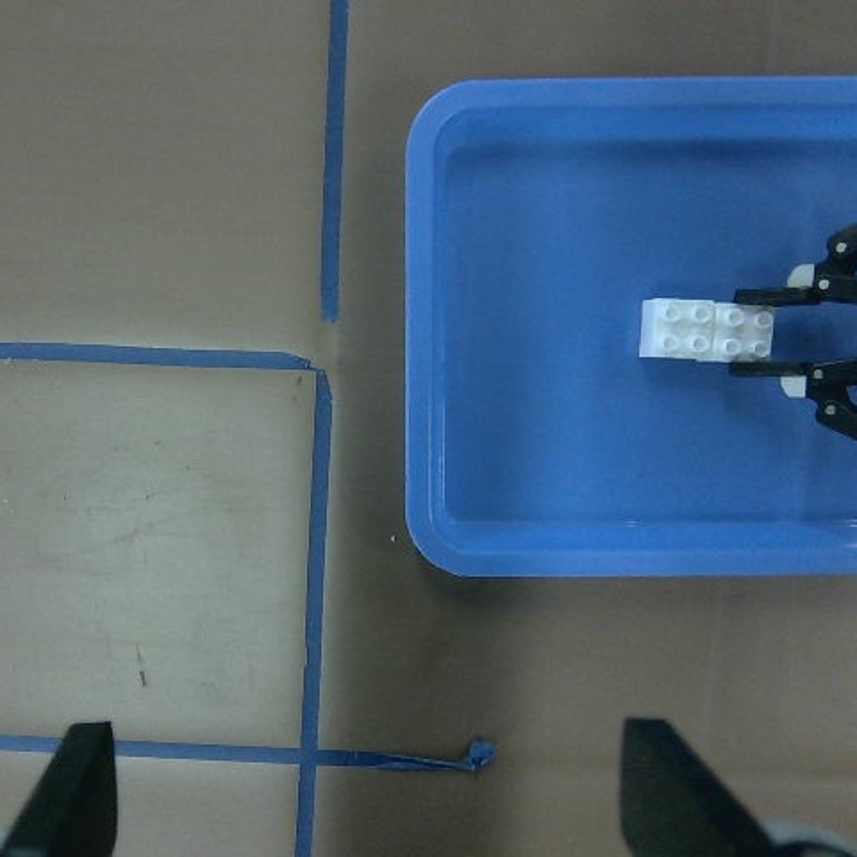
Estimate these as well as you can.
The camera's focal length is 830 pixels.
forward gap from the jaw tips along the tool axis to the white block located at [706, 331]: 30.5 centimeters
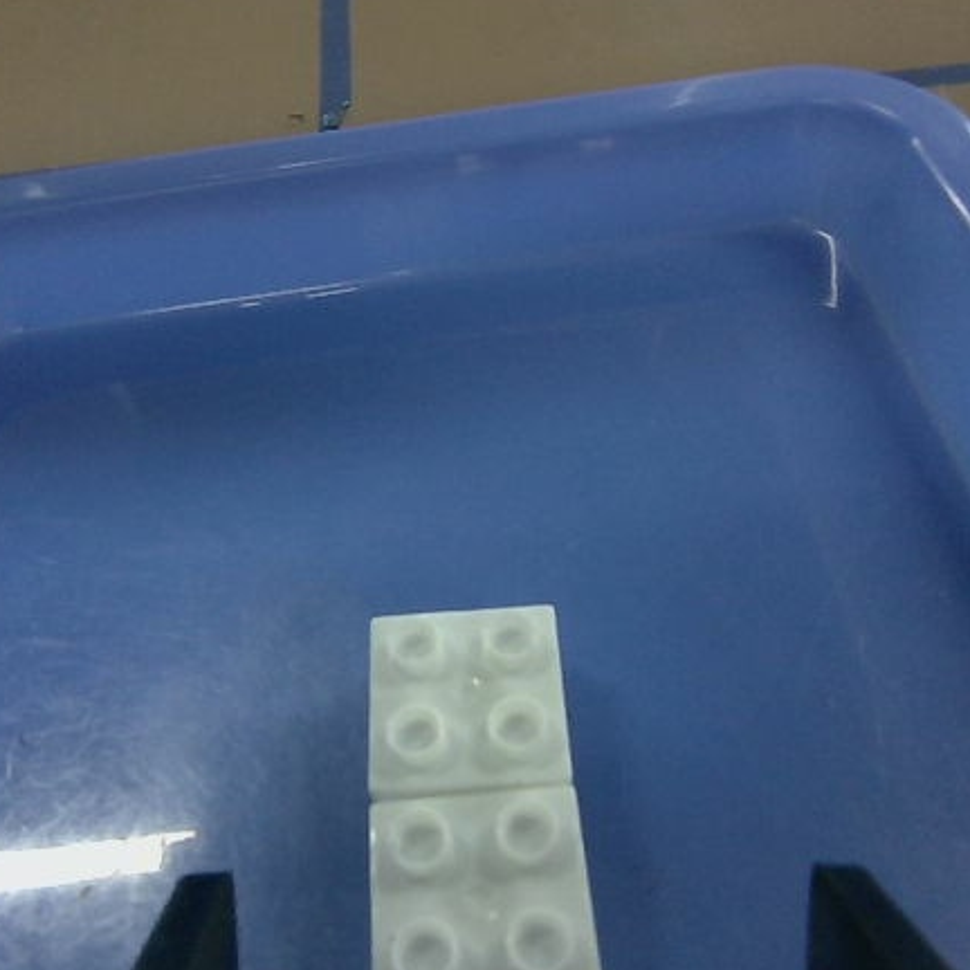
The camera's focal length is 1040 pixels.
forward gap from the jaw tips along the tool axis to the blue tray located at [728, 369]: 8.5 centimeters
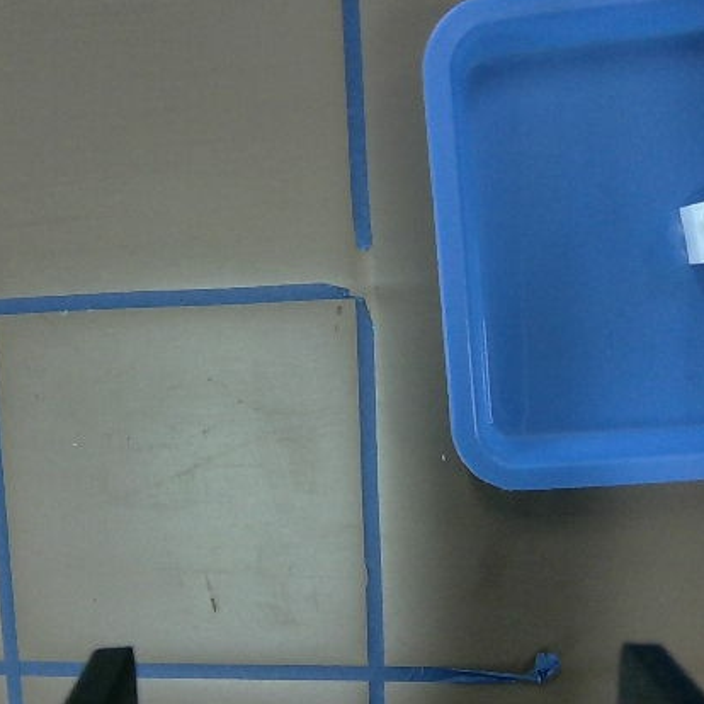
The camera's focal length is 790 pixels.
forward gap from the jaw tips along the tool axis to the blue tray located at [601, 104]: 30.2 centimeters
